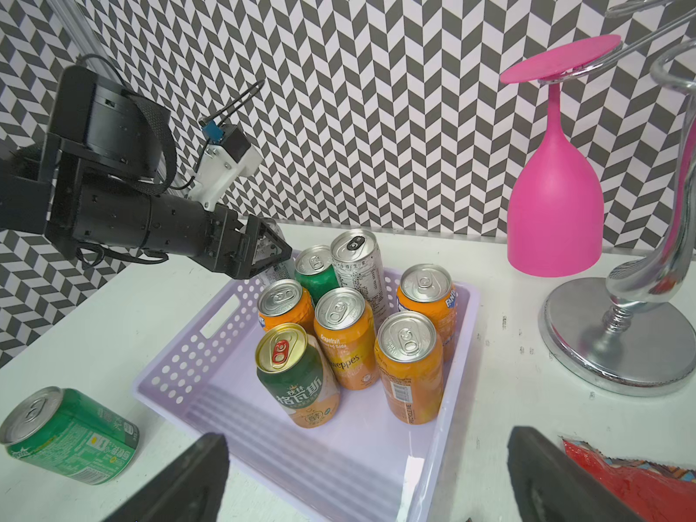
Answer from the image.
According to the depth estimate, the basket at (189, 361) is 15 in from the camera.
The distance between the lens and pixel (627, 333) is 13 in.
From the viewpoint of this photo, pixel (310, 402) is 12 in away.
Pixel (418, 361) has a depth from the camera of 10 in.
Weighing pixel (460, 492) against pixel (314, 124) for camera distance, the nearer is pixel (460, 492).
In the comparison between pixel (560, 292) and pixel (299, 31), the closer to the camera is pixel (560, 292).
